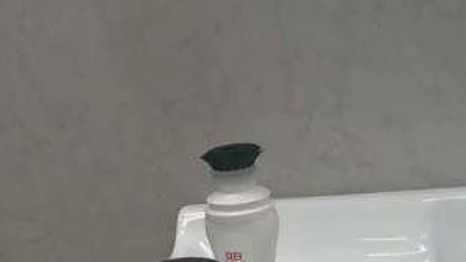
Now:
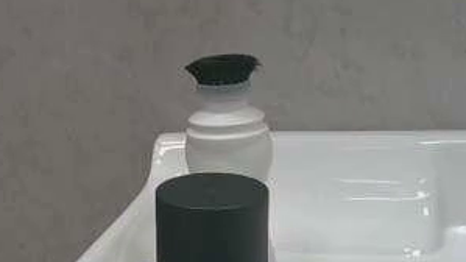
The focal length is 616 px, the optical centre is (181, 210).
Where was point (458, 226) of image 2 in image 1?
out of view
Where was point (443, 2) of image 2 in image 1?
[425, 77]
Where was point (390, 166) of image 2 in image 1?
[390, 224]
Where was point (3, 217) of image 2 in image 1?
out of view
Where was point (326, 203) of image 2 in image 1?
[335, 261]
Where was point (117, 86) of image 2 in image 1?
[142, 166]
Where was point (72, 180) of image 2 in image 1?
[104, 251]
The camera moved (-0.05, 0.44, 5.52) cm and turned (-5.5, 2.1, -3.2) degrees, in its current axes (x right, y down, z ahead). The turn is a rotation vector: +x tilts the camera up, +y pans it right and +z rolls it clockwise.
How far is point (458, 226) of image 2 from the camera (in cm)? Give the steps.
Match in image 1: out of view, so can't triangulate
Depth ≈ 44.9 cm
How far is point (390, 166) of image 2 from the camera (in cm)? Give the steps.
Match in image 1: (390, 224)
Lens distortion: small
With the camera's turn undone = (390, 224) rotated by (5.5, -2.1, 3.2) degrees = (366, 176)
Disparity in x = 366 - 390 = -24 px
Pixels from centre = 366 - 181 = 185 px
Depth = (focal length · move right - pixels from centre · move ahead) / disparity = (616 · (-0.05) - 185 · 5.52) / (-24) = (-30.8 - 1021.2) / (-24) = -1052 / (-24) = 43.8 cm
